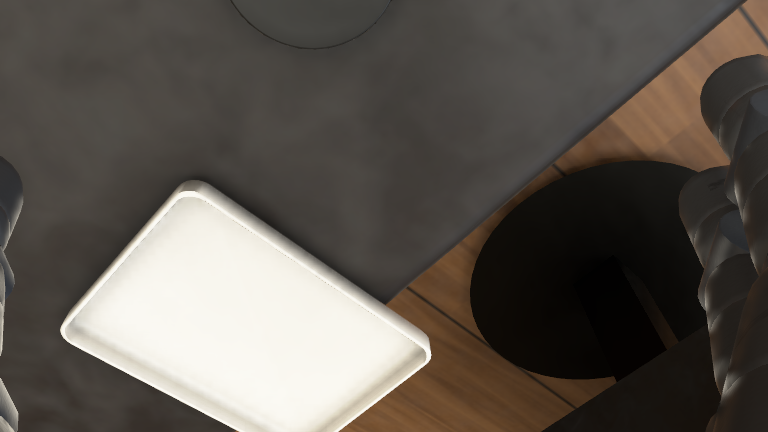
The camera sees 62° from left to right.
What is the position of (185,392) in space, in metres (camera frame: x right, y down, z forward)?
(-0.112, 0.099, 0.362)

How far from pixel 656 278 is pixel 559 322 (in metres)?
0.21

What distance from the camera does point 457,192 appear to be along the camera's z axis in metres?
0.31

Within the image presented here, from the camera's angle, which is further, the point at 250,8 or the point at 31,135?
the point at 31,135

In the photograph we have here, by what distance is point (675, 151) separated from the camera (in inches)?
46.88

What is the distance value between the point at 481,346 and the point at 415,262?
116.3 cm

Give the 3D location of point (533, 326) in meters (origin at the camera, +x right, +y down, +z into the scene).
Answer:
(0.316, 0.234, 1.362)

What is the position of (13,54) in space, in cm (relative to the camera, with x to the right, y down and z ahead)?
(-15.2, -6.6, 26.5)

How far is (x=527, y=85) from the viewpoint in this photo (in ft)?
0.92

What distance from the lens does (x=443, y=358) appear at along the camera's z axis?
146.0cm

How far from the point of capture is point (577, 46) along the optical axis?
27.2 cm

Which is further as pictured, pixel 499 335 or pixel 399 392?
pixel 399 392

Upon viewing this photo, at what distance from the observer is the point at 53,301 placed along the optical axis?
33.6cm

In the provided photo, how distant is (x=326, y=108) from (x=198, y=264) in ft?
0.35

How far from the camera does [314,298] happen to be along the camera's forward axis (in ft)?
1.11

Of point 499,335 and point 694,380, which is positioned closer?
point 694,380

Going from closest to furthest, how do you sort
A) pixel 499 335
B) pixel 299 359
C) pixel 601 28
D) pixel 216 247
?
pixel 601 28 < pixel 216 247 < pixel 299 359 < pixel 499 335

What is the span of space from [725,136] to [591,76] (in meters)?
0.18

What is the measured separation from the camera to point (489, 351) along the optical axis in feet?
4.77

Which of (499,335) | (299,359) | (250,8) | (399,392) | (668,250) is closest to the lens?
(250,8)

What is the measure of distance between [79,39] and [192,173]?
0.237 ft

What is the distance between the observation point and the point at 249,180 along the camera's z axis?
0.987 ft
